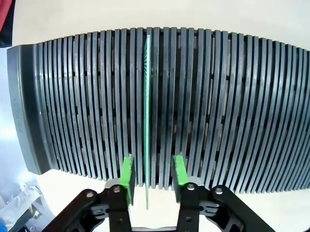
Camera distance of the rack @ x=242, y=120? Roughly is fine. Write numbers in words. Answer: Sixteen centimetres.
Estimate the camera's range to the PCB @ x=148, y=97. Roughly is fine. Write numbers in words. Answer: Sixteen centimetres.
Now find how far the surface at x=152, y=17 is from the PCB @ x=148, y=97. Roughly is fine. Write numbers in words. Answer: Nine centimetres.
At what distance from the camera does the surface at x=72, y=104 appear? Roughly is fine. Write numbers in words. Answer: Eighteen centimetres.
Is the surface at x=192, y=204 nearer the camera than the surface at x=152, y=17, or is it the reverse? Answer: The surface at x=192, y=204.
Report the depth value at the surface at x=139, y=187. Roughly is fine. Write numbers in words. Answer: Twenty-three centimetres.
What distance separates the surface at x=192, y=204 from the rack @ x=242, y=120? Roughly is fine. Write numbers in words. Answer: Eleven centimetres.
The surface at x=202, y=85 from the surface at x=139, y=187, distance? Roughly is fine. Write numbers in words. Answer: Sixteen centimetres.
